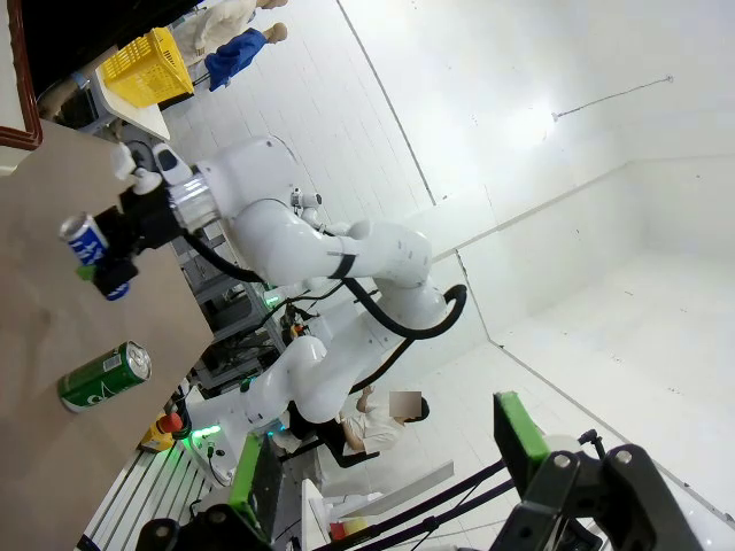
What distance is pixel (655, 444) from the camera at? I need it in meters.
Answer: 1.95 m.
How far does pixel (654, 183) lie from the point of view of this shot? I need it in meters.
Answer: It's about 3.96 m away.
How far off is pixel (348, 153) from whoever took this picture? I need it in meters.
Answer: Maybe 4.23 m.
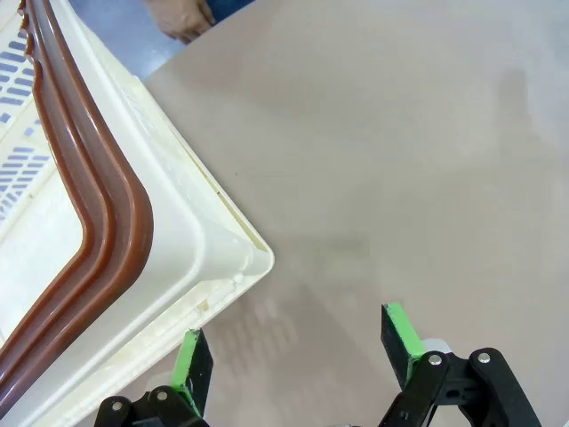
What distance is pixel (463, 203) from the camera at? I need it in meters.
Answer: 0.25 m.
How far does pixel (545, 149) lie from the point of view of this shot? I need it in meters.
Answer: It's about 0.24 m away.
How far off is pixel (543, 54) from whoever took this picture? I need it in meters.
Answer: Maybe 0.24 m.
